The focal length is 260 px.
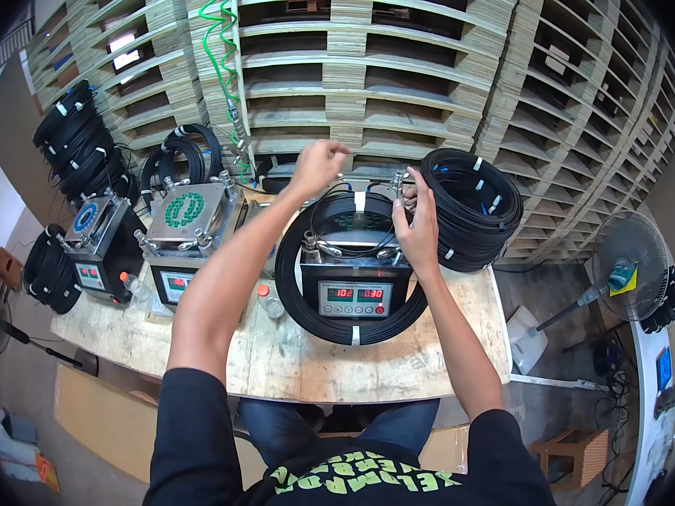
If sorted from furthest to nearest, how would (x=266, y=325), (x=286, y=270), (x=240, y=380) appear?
(x=266, y=325) > (x=240, y=380) > (x=286, y=270)

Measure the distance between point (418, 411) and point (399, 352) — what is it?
18.4cm

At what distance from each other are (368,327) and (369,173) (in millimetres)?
749

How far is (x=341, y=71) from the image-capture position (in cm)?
69.2

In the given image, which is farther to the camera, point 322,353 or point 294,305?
point 322,353

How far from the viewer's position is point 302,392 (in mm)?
556

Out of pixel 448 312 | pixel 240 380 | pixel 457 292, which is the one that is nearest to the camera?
pixel 448 312

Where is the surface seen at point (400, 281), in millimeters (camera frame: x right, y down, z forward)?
(145, 64, 580)

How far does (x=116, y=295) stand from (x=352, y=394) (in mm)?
790

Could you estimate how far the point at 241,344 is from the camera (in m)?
0.62

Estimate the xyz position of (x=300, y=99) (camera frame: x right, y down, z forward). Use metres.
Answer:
(-0.130, -0.552, 0.804)

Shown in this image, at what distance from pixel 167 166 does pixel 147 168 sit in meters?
0.09

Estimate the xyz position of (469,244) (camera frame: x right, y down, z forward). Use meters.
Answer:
(0.363, -0.024, 0.648)

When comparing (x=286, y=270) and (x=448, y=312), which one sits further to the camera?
(x=286, y=270)

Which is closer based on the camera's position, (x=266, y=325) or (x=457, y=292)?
(x=266, y=325)

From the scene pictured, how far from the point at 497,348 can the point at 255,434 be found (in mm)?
717

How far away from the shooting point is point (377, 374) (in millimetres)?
584

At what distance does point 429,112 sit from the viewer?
3.142 feet

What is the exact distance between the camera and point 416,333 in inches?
25.48

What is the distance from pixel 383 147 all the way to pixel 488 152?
0.46 metres

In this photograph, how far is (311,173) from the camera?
0.40 metres

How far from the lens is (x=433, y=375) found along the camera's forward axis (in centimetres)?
57.9

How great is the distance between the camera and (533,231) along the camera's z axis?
143.2 cm
